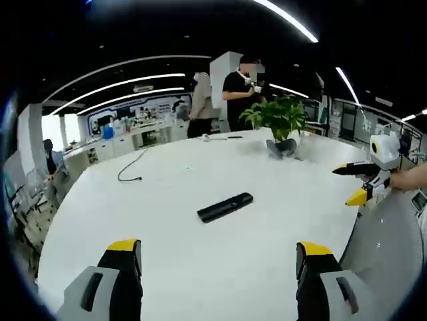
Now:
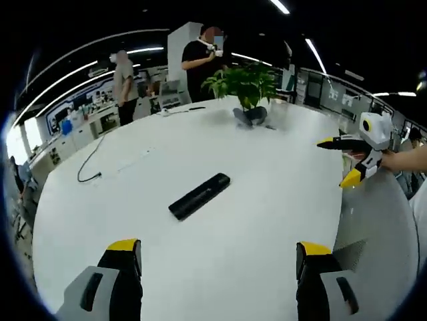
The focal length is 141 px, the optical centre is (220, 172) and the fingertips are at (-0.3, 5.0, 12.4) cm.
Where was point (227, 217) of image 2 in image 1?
[245, 226]
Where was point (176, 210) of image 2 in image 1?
[203, 214]
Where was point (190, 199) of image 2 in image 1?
[217, 208]
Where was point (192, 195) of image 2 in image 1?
[219, 205]
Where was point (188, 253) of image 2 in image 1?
[205, 249]
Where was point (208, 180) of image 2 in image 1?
[235, 196]
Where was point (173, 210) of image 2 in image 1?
[201, 214]
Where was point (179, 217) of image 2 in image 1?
[204, 220]
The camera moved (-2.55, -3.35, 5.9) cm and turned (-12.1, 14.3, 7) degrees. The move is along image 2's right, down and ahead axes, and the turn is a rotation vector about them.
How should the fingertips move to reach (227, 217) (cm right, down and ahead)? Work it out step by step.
Same point in image 1: (245, 226)
Lens distortion: too large to triangulate
Depth ≈ 25.9 cm
Right of the camera ≈ 1.3 cm
Down from the camera ≈ 8.6 cm
Offset = (right, down, depth) - fingertips = (1.3, 8.6, 25.9) - (-0.3, 5.0, 12.4) = (1.6, 3.6, 13.5) cm
Would the fingertips close on that exact spot? no
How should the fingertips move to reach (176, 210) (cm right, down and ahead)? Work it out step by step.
Same point in image 1: (203, 214)
Lens distortion: small
Corrected for the turn = (203, 214) rotated by (12.1, -14.3, -7) degrees = (171, 188)
Shift in y = 188 - 210 = -22 px
Pixels from centre = 188 - 172 = 16 px
Depth = (focal length × move down - pixels from centre × move ahead) / shift = (141 × (-3.35) - 16 × 5.9) / (-22) = (-472.35 - 94.4) / (-22) = -566.75 / (-22) = 25.8 cm
Right of the camera ≈ -8.6 cm
Down from the camera ≈ 7.3 cm
Offset = (right, down, depth) - fingertips = (-8.6, 7.3, 25.8) - (-0.3, 5.0, 12.4) = (-8.3, 2.3, 13.4) cm
Would the fingertips close on that exact spot? no
